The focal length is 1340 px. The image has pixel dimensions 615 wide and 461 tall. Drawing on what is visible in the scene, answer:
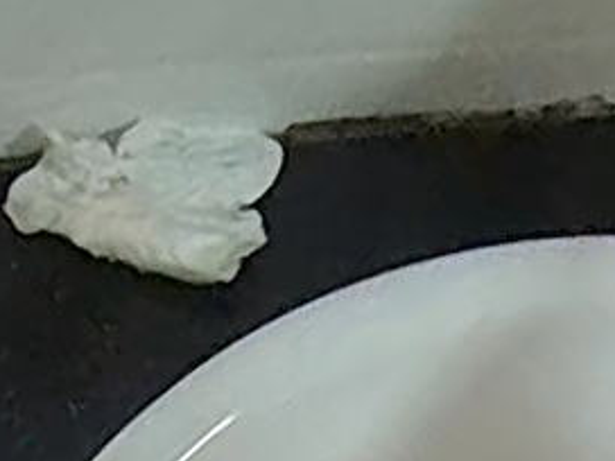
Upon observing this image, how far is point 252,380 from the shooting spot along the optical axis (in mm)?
433

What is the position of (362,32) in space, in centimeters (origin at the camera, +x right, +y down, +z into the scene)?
(1.9, -7.1, 48.9)

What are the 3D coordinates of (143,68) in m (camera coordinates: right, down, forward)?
(-0.060, -0.059, 0.491)

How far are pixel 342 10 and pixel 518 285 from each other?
115 millimetres

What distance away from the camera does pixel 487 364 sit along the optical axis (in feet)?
1.536

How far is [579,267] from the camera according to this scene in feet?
1.498

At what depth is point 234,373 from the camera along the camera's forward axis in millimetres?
432

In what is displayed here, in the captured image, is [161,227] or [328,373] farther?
[161,227]

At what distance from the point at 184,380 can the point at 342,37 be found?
142mm

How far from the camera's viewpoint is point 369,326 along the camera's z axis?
44.3 centimetres

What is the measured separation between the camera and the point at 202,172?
52.2 centimetres

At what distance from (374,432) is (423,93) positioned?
0.142 meters

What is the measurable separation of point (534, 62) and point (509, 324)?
0.113 meters

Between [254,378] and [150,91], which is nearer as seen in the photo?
[254,378]

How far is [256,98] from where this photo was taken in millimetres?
520

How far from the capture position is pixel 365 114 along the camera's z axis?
53.7cm

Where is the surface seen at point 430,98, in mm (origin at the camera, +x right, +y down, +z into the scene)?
(47, -51, 534)

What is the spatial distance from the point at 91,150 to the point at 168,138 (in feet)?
0.111

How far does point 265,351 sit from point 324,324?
0.84 inches

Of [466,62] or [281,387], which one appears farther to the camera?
[466,62]

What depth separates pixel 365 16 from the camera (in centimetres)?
48.4
